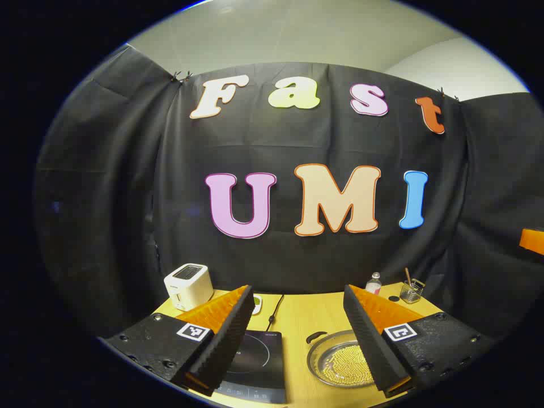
point-to-point distance the stick @ (407, 274)–the small bottle @ (374, 282): 21.3 cm
range the wooden table @ (307, 314) to point (393, 111): 106.5 cm
the white toaster @ (188, 285) z distance from camera: 53.3 cm
the stick @ (407, 274) range from camera: 54.0 cm
the small bottle @ (374, 282) camera distance: 49.8 cm
